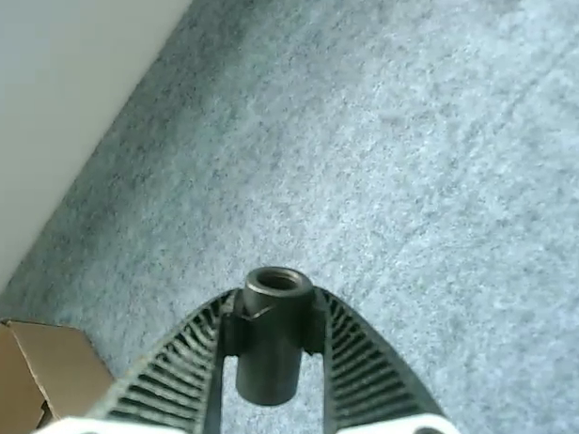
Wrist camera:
Q1. Judge whether point (x=383, y=162) lies more than 10 centimetres away from the camera. Reply YES or NO.
A1. YES

Q2. I'd like the distance from the camera to point (x=255, y=312). No need to be exact. Don't use digits.
A2. eleven centimetres

Q3. Camera-to-point (x=533, y=161) range? No need to be exact. Don't use digits.
A3. seventeen centimetres

Q4. Is point (x=133, y=136) farther from the camera than point (x=389, y=295)? Reply YES or NO.
A4. YES

Q5. From this vantage point, how far off is point (x=241, y=331)? No need to be exact. Don't use digits.
A5. eleven centimetres

